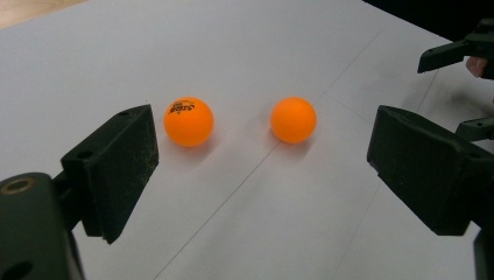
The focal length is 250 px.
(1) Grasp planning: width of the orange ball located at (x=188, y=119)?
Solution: 1.5 in.
